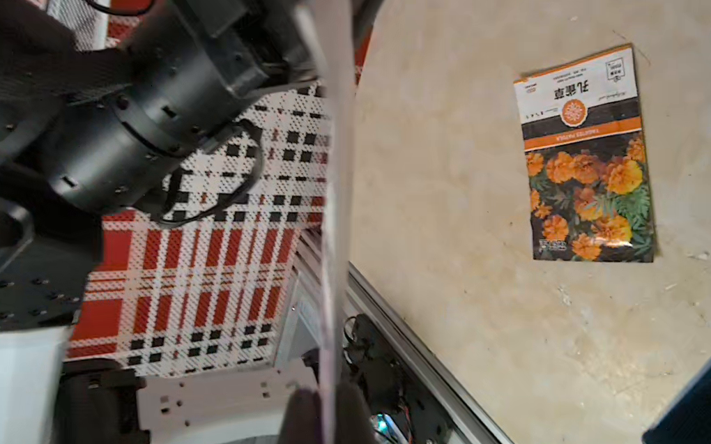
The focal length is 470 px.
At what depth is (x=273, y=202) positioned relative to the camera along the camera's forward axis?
2.680ft

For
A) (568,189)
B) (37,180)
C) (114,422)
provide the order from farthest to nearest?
1. (568,189)
2. (114,422)
3. (37,180)

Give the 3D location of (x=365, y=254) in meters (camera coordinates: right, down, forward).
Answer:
(0.013, 0.042, 0.718)

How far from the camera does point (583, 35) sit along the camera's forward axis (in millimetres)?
444

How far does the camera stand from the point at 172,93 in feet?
0.591

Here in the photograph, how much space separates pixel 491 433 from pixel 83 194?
0.494 metres

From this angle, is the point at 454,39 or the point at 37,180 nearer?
the point at 37,180

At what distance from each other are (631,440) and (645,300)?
109mm

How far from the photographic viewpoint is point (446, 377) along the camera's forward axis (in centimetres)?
60.3

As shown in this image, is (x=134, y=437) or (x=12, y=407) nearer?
(x=12, y=407)

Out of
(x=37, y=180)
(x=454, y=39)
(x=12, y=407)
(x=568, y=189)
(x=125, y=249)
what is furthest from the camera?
(x=125, y=249)

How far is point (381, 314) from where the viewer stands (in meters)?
0.684

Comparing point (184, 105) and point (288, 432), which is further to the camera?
point (184, 105)

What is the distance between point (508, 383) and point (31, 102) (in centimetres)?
49.3

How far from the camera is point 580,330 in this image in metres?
0.459

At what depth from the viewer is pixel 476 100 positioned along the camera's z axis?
545 mm

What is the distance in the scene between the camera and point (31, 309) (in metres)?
0.238

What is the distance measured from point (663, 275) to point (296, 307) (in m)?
0.610

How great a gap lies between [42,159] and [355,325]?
0.565 metres

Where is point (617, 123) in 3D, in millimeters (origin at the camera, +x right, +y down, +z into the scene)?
(227, -82, 422)

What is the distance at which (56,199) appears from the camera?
0.209m

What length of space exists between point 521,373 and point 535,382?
0.056 ft

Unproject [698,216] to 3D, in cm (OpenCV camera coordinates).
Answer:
(25.9, -0.7, 38.1)
